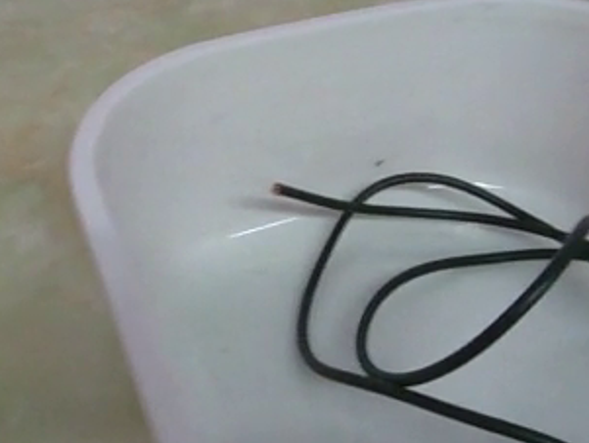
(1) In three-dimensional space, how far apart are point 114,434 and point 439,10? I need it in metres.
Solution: ~0.144 metres
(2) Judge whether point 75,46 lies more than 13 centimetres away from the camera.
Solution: Yes.
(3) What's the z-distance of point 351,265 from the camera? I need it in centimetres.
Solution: 22.7 centimetres.
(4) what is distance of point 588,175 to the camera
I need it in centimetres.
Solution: Somewhere near 23.9 centimetres.
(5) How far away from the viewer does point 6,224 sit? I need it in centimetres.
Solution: I'd estimate 23.6 centimetres.
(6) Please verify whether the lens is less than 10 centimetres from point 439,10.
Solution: No.
